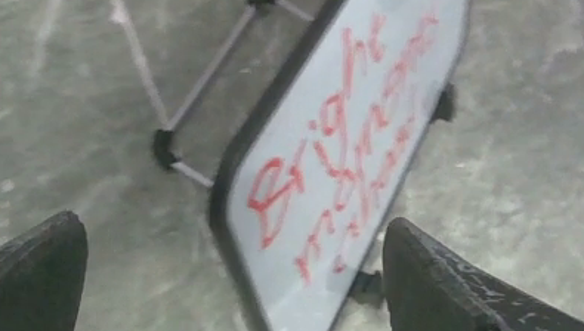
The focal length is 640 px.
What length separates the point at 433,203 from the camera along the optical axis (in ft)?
1.531

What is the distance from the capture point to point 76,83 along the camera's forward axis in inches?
14.95

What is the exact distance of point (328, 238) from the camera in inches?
12.23

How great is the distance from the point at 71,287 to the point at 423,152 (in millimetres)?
376

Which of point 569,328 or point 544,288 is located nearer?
point 569,328

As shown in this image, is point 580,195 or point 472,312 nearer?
point 472,312

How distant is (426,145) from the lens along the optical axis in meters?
0.482

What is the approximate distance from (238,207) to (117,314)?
0.586ft

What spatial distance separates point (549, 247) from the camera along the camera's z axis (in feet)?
1.642

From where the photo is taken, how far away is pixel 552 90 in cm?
56.6

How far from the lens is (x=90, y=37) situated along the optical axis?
0.394 meters

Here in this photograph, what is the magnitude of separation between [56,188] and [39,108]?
5.0 cm

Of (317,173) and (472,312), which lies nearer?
(472,312)

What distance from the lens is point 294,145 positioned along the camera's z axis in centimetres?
23.1

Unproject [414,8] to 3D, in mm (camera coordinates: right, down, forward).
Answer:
(62, -80, 326)

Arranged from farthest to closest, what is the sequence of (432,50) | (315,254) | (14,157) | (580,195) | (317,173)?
(580,195)
(432,50)
(14,157)
(315,254)
(317,173)

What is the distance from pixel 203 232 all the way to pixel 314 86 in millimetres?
180

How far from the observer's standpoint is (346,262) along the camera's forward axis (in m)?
0.358

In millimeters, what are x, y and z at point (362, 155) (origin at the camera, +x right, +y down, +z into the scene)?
(35, -5, 321)

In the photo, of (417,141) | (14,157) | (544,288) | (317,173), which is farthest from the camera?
(544,288)

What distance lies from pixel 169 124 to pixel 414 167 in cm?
18.4

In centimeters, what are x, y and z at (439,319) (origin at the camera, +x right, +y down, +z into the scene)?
(2.3, 2.4, 10.3)
